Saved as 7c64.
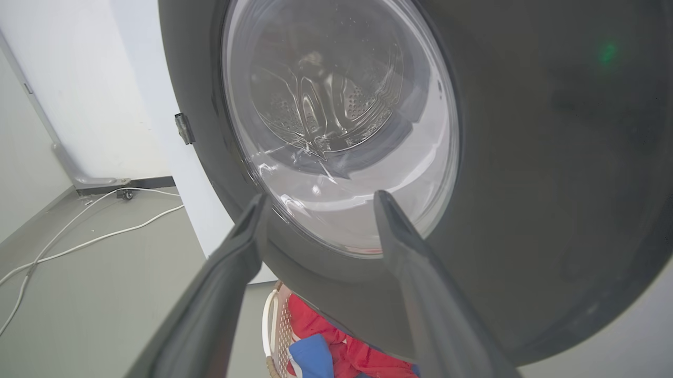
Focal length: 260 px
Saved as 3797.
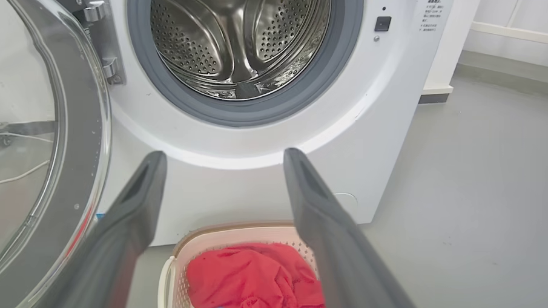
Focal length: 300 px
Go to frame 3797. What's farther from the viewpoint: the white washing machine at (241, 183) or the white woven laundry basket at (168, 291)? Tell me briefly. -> The white washing machine is the farther one.
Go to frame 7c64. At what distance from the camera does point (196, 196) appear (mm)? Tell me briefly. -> It's about 489 millimetres away.
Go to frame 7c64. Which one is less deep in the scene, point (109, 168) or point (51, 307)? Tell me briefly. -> Point (51, 307) is nearer.
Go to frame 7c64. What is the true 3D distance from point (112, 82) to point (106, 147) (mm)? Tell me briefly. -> About 270 millimetres apart.
